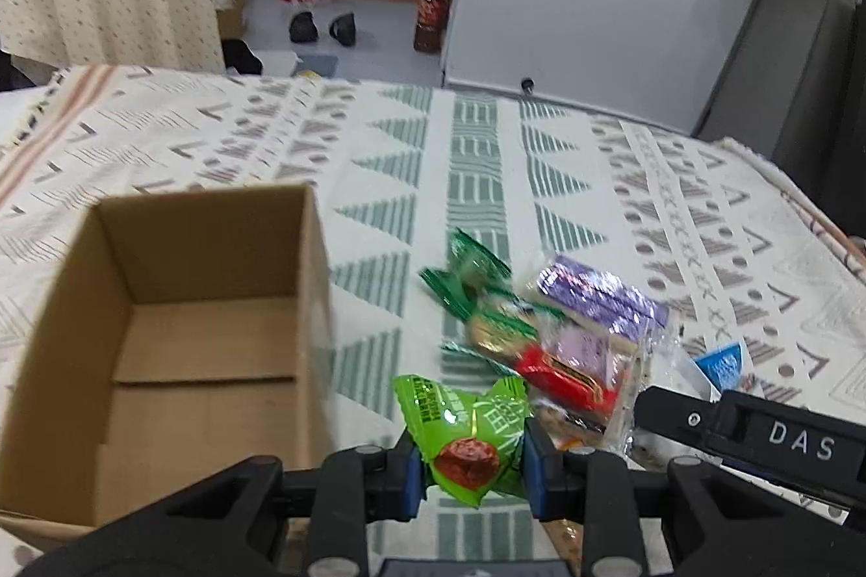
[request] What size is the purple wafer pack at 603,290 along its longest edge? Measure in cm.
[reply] About 9.9 centimetres
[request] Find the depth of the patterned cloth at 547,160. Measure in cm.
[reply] About 51.8 centimetres
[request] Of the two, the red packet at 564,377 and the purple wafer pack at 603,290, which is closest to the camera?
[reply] The red packet
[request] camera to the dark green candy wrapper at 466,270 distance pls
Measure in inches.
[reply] About 13.7 inches
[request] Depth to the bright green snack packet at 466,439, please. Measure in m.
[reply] About 0.134 metres
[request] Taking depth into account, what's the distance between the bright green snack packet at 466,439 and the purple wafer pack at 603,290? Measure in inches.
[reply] About 10.0 inches
